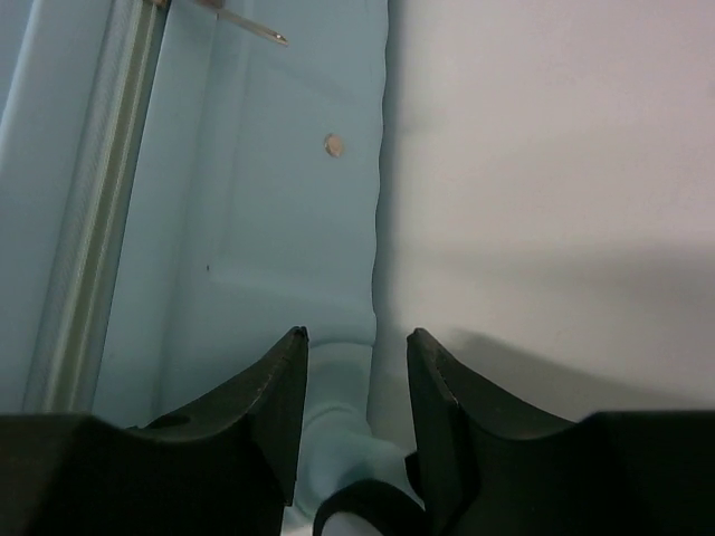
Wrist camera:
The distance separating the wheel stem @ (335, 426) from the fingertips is 3.5 centimetres.
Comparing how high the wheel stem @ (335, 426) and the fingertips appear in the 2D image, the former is lower.
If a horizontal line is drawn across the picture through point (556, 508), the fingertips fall above it.
